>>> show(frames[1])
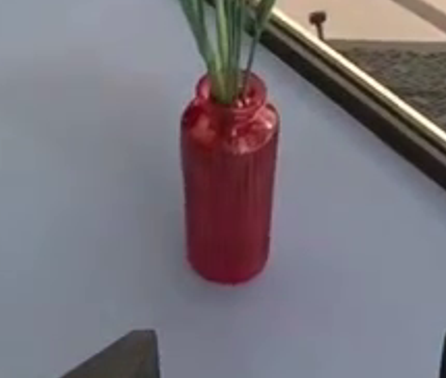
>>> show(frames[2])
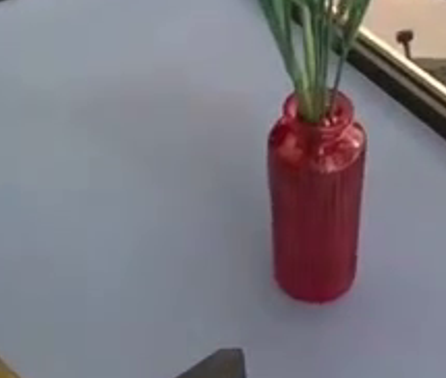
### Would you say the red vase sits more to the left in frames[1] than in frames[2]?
yes

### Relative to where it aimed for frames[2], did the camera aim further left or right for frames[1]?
right

